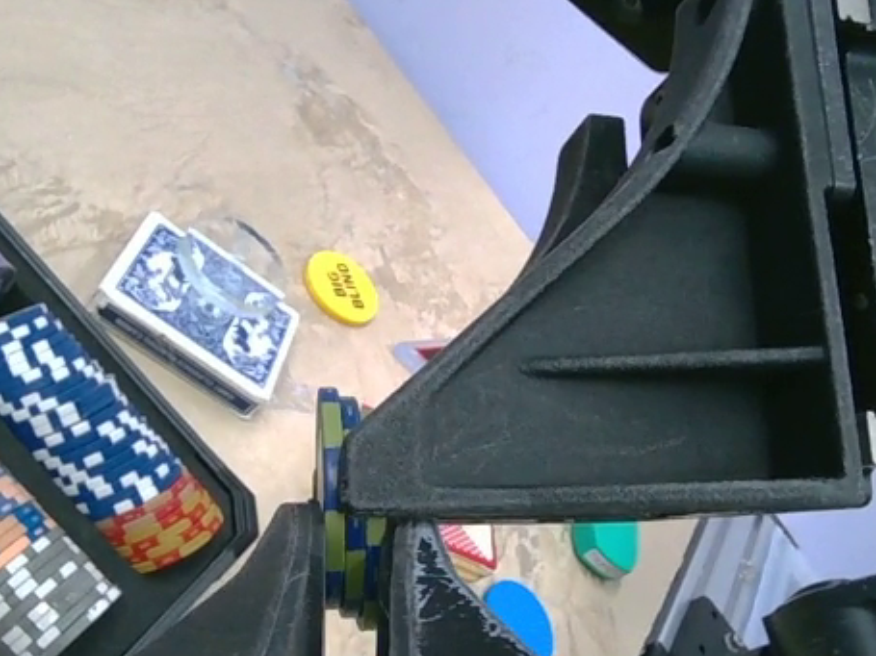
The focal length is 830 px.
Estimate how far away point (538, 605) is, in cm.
45.8
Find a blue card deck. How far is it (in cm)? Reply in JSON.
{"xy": [199, 299], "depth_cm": 38.7}
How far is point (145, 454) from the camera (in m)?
0.268
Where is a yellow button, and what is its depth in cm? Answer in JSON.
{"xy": [343, 285], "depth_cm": 49.0}
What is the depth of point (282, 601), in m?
0.097
